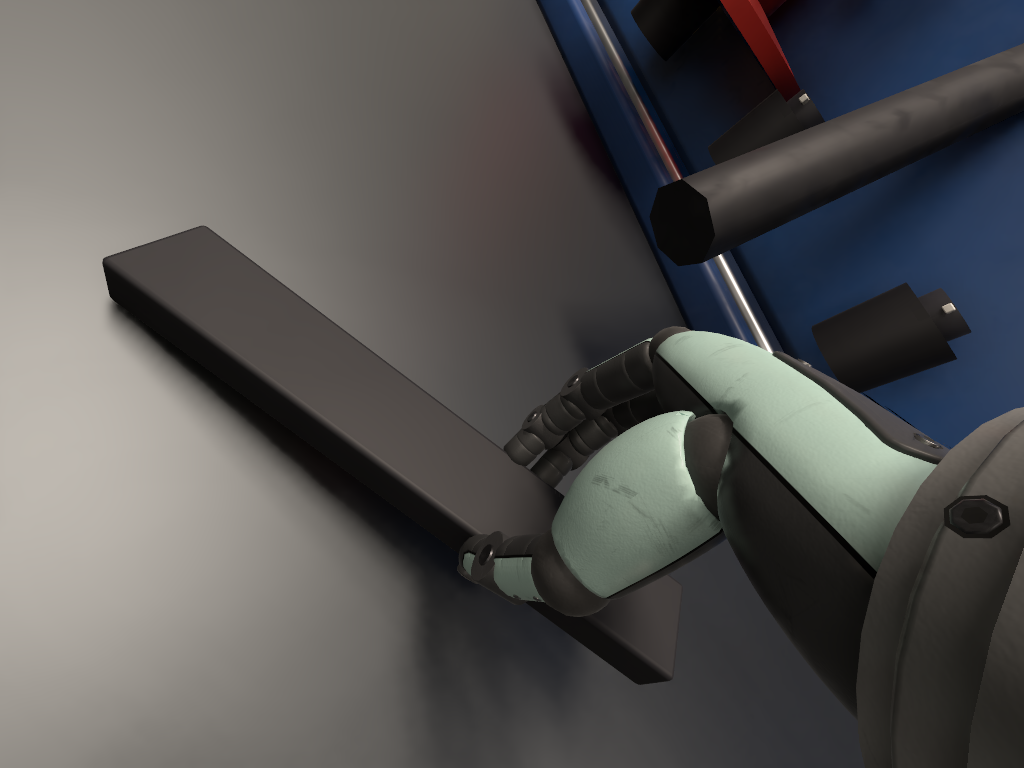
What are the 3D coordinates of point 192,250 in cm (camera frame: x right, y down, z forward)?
(-10.6, -4.4, 14.5)

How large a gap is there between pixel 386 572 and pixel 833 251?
503 millimetres

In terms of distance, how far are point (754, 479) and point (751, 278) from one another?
50.9 centimetres

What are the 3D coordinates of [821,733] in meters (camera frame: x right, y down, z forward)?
(0.216, 0.244, 0.304)

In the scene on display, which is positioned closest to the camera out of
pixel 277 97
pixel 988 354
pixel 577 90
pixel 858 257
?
pixel 277 97

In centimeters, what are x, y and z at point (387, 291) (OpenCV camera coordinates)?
(-6.3, -4.6, 21.9)

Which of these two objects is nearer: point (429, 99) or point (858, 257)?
point (429, 99)

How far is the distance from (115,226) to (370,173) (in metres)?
0.130

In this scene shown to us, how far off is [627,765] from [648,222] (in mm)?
483

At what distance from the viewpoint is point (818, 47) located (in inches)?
17.67

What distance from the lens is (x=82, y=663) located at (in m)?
0.105

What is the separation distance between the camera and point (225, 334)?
13.3cm

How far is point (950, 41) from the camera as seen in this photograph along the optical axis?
37.9cm

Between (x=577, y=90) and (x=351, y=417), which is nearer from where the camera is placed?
(x=351, y=417)

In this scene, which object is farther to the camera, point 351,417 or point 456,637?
point 456,637

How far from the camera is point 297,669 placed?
131 millimetres

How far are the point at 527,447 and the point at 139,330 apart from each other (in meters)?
0.135

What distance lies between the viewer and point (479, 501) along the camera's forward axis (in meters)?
0.143

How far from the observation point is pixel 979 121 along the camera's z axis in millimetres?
294

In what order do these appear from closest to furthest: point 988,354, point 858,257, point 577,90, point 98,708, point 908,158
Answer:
point 98,708 → point 908,158 → point 988,354 → point 858,257 → point 577,90

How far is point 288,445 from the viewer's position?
0.515 ft

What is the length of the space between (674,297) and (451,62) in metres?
0.313

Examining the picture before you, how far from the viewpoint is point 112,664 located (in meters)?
0.108
